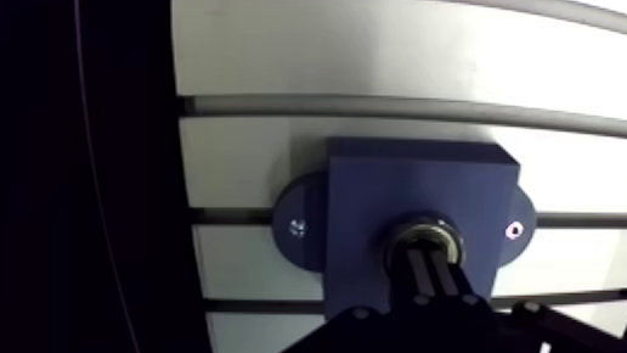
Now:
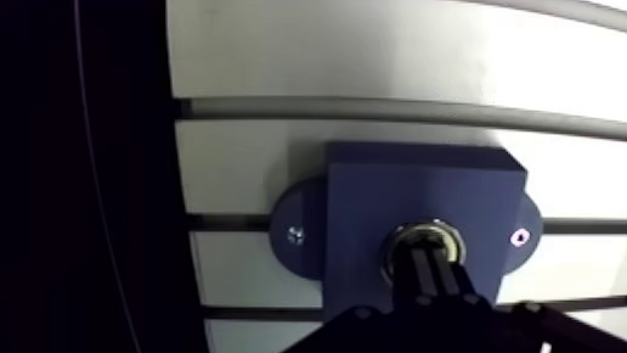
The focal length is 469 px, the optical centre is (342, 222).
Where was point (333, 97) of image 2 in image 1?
[332, 95]
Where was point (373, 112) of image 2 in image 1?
[370, 109]
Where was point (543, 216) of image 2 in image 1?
[537, 209]
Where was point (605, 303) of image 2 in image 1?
[599, 296]
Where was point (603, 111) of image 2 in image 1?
[593, 107]
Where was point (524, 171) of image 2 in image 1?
[517, 164]
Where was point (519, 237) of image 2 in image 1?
[514, 230]
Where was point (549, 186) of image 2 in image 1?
[544, 181]
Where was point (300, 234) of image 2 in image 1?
[302, 227]
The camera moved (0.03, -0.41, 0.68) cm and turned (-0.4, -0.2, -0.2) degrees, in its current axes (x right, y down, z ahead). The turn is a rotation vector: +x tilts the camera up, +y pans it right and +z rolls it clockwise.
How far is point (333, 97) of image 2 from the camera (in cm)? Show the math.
Match in image 1: (332, 95)
Lens distortion: small
Without the rotation = (332, 95) rotated by (0.4, 0.2, 0.2) degrees = (334, 91)
Shift in y = 91 - 97 = -6 px, too small to triangulate
Estimated depth ≈ 17.3 cm
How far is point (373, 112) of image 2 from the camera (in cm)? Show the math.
Match in image 1: (370, 109)
Lens distortion: small
Without the rotation = (370, 109) rotated by (0.4, 0.2, 0.2) degrees = (372, 106)
Shift in y = 106 - 112 = -6 px, too small to triangulate
Estimated depth ≈ 18.3 cm
